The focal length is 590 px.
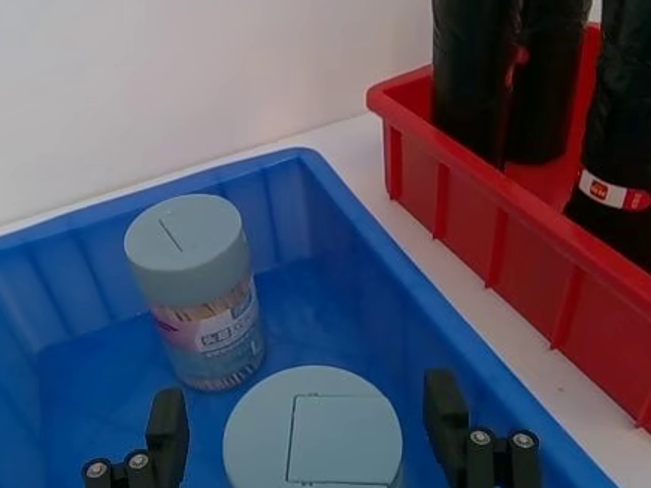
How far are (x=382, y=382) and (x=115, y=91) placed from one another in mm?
253

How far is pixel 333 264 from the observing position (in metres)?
0.300

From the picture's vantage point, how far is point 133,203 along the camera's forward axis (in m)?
0.275

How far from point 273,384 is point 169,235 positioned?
3.43 inches

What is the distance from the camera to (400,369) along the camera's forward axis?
0.834 feet

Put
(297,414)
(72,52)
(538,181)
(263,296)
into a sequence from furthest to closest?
(538,181) → (72,52) → (263,296) → (297,414)

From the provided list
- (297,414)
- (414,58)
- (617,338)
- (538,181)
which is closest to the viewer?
(297,414)

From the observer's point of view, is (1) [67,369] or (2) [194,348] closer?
(2) [194,348]

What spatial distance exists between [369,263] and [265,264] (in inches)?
3.66

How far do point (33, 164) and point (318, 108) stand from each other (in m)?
0.211

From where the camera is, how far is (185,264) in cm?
21.9

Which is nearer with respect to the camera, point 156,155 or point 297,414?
point 297,414

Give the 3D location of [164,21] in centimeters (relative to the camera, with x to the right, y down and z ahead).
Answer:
(-10.3, -14.3, 36.3)

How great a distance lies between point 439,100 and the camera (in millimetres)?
316

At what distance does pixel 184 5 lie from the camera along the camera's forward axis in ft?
1.188

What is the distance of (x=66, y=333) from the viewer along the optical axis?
0.296m

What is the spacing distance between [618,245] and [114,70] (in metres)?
0.304

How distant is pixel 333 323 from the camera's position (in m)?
0.297

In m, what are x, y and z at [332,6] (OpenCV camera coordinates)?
(0.005, -0.168, 0.409)

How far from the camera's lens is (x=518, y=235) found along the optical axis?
0.904 ft

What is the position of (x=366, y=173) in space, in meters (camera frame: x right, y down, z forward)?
(0.028, -0.049, 0.408)

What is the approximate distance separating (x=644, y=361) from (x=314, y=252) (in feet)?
0.531

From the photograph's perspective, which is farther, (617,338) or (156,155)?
(156,155)
